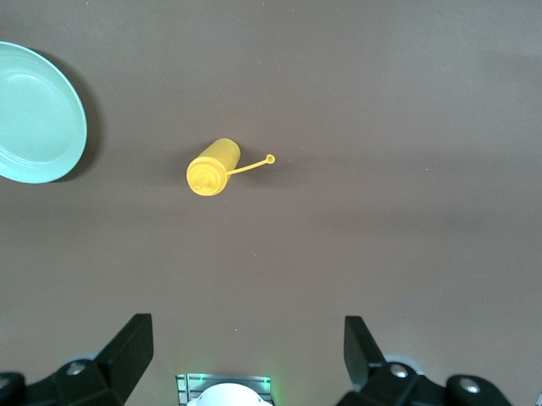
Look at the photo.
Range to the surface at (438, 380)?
671 mm
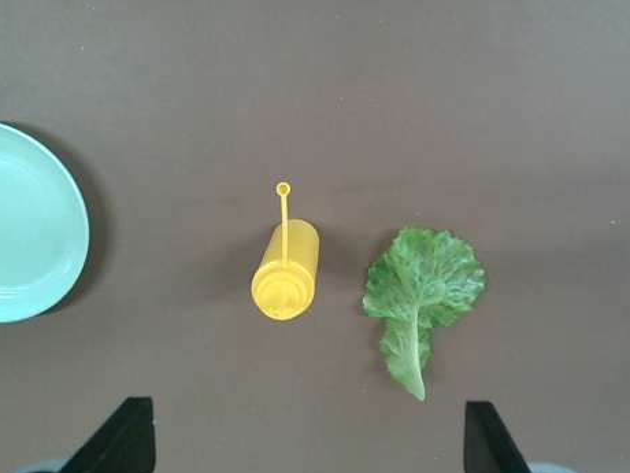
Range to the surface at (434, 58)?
487 mm
